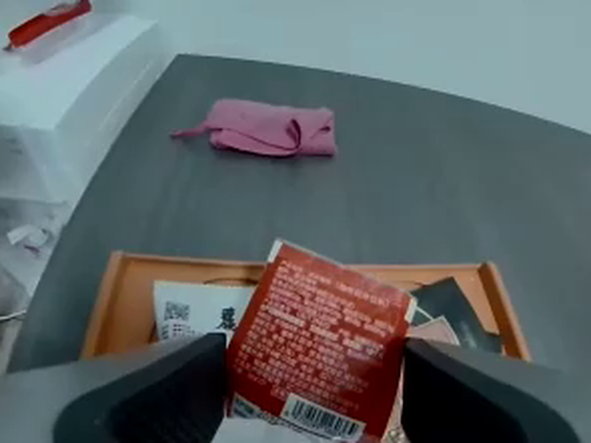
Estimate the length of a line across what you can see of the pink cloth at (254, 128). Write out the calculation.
True span ≈ 15.9 cm
Endpoints: (200, 122), (334, 137)
Span in the image = √((334 - 200)² + (137 - 122)²) = 135 px
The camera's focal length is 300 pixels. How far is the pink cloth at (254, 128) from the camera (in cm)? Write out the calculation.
Depth = focal length · true span / span in the image = 300 · 15.9 / 135 = 35.3 cm
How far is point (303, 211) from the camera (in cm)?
29.9
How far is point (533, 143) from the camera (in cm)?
50.2
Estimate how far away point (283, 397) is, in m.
0.080
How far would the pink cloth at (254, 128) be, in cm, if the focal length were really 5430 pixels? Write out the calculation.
Depth = focal length · true span / span in the image = 5430 · 15.9 / 135 = 639.5 cm
